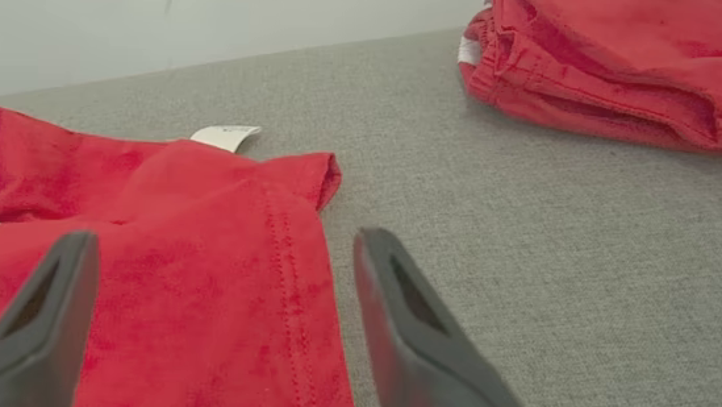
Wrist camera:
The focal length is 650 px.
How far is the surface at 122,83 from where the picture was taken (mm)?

414

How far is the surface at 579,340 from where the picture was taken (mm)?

223

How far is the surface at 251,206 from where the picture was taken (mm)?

219

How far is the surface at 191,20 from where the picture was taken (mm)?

568

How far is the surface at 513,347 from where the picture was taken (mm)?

220

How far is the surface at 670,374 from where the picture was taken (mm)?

213

